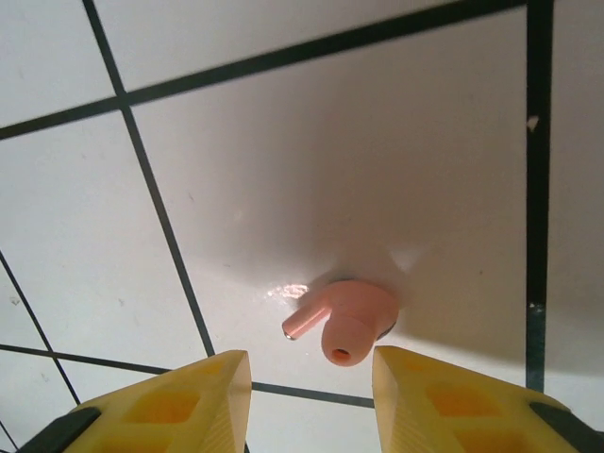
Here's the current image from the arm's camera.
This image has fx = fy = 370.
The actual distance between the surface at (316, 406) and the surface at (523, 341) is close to 0.068 metres.
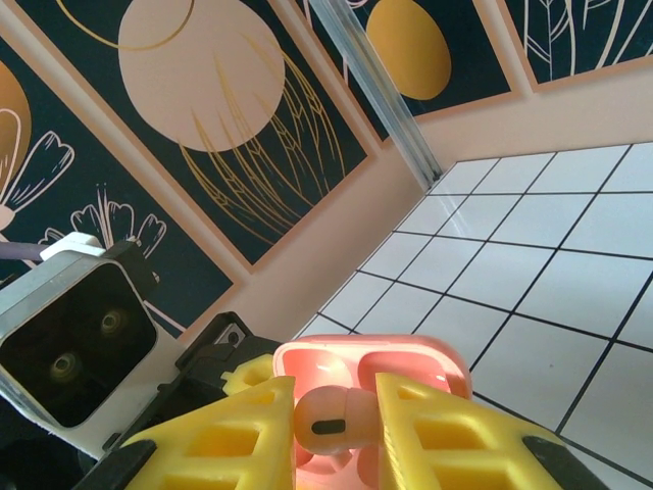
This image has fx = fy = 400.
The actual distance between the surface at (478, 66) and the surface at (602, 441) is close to 0.521 metres.
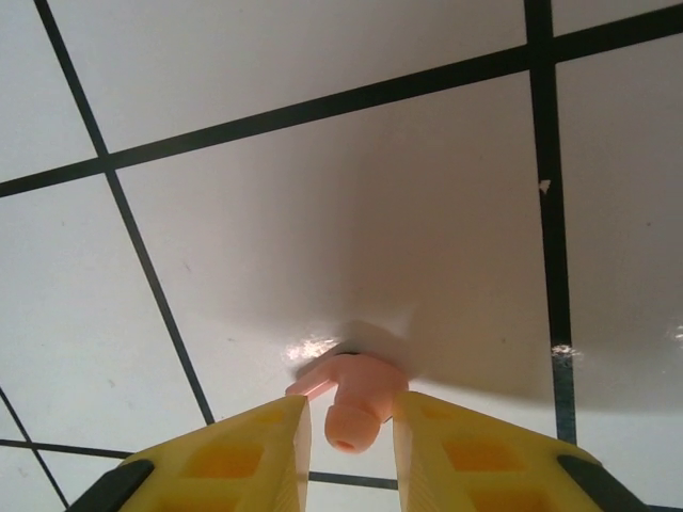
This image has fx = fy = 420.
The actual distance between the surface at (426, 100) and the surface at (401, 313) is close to 0.045 metres.
